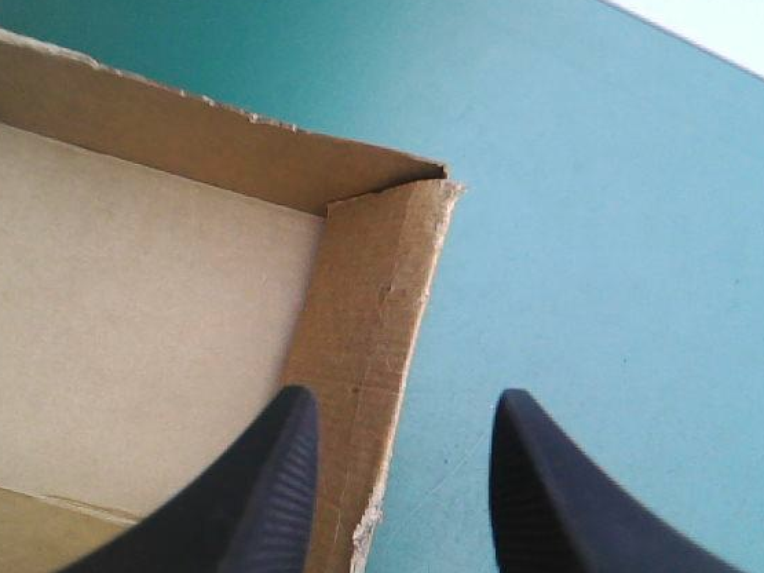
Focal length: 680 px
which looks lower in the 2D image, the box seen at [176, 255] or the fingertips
the fingertips
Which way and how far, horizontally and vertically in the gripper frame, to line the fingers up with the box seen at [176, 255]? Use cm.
left 11.9 cm, down 5.3 cm
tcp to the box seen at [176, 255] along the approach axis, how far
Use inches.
9.2 in
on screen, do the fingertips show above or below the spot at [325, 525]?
above
